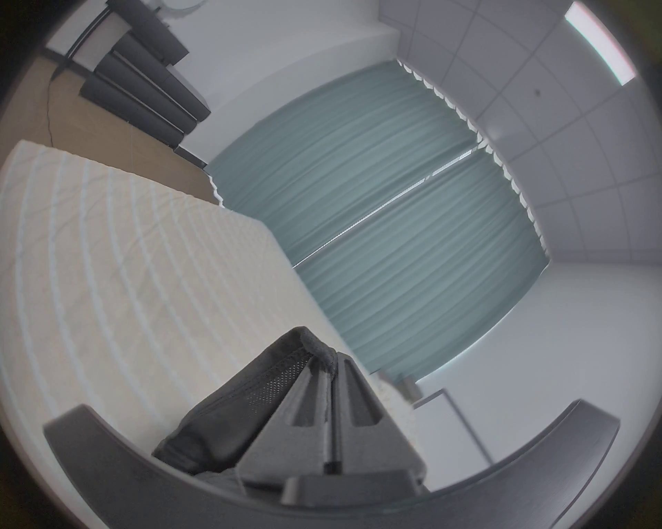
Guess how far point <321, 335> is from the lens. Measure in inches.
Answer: Maybe 40.1 inches.
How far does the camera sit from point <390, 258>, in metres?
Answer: Maybe 1.566 metres.
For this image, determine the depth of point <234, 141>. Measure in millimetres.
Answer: Approximately 1694 millimetres.
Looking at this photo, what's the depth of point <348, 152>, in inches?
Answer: 62.3 inches or so.
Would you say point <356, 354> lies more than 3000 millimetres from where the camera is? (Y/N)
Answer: N
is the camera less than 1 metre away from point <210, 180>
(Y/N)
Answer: N
